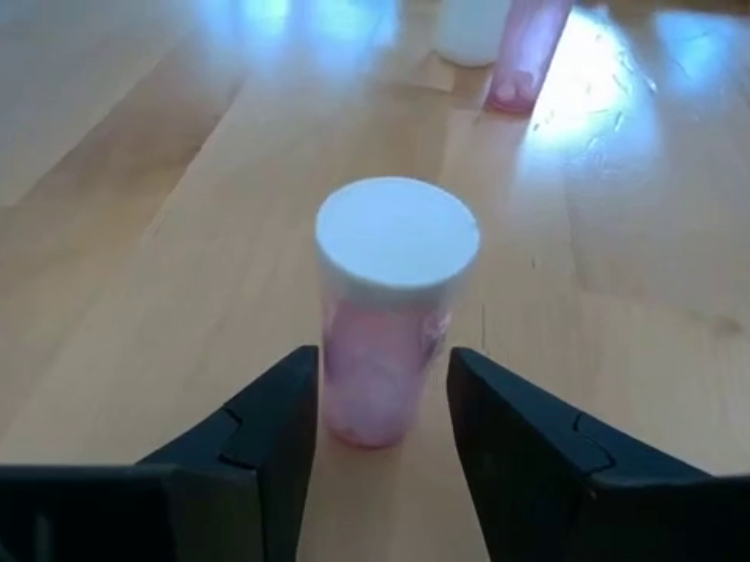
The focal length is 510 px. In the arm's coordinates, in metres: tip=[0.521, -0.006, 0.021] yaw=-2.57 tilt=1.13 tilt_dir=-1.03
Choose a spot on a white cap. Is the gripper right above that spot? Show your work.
White cap: at (396, 228)
Going straight down, the gripper lands at: (386, 373)
Gap right in the picture: about -0.004 m
Gap up in the picture: about 0.004 m
Picture right, in the arm's axes = (cos(yaw), sin(yaw)) = (cos(-2.57), sin(-2.57)) = (-0.841, -0.541)
Picture up, in the arm's axes = (-sin(yaw), cos(yaw)) = (0.541, -0.841)
Move = gap right * picture right + gap up * picture up = -0.004 * (-0.841, -0.541) + 0.004 * (0.541, -0.841) = (0.006, -0.001) m
New position = tip + move = (0.521, -0.006) + (0.006, -0.001) = (0.527, -0.007) m
Distance to move = sqrt(0.006^2 + (-0.001)^2) = 0.006 m
Lined up (within 0.02 m)? 0.006 < 0.02, so yes
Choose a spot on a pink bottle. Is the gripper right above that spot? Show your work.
Pink bottle: at (535, 22)
Going straight down, the gripper lands at: (386, 373)
Gap right in the picture: about 0.067 m
Gap up in the picture: about 0.152 m
Picture right, in the arm's axes = (cos(yaw), sin(yaw)) = (cos(-2.57), sin(-2.57)) = (-0.841, -0.541)
Picture up, in the arm's axes = (-sin(yaw), cos(yaw)) = (0.541, -0.841)
Move = gap right * picture right + gap up * picture up = 0.067 * (-0.841, -0.541) + 0.152 * (0.541, -0.841) = (0.026, -0.164) m
New position = tip + move = (0.521, -0.006) + (0.026, -0.164) = (0.547, -0.170) m
Distance to move = sqrt(0.026^2 + (-0.164)^2) = 0.166 m
Lined up (within 0.02 m)? 0.166 >= 0.02, so no
